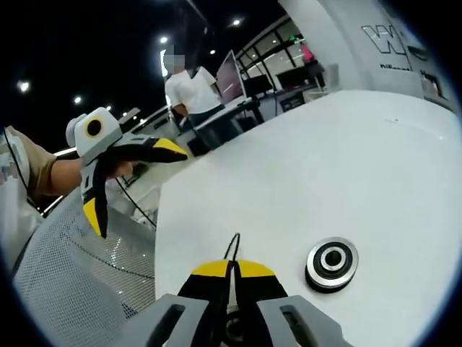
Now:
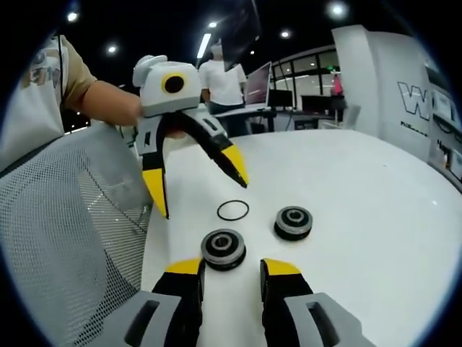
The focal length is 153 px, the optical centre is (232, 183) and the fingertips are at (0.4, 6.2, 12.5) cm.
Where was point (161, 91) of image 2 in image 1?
[88, 138]
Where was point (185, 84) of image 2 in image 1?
[102, 123]
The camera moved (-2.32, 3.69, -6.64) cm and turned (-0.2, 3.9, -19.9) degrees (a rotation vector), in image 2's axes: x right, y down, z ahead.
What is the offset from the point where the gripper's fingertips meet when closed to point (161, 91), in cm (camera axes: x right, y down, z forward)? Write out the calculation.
Same point in image 1: (88, 138)
Lens distortion: too large to triangulate
Estimated depth: about 13.7 cm
Right of the camera: about -8.1 cm
Down from the camera: about -10.5 cm
From the fingertips = (right, down, depth) - fingertips = (-8.1, -10.5, 13.7) - (0.4, 6.2, 12.5) = (-8.5, -16.7, 1.2) cm
Between the fingers? no
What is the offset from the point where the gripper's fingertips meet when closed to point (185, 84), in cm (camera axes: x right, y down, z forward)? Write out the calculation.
Same point in image 1: (102, 123)
Lens distortion: too large to triangulate
Estimated depth: about 14.7 cm
Right of the camera: about -5.5 cm
Down from the camera: about -11.6 cm
From the fingertips = (right, down, depth) - fingertips = (-5.5, -11.6, 14.7) - (0.4, 6.2, 12.5) = (-5.9, -17.8, 2.2) cm
Between the fingers? no
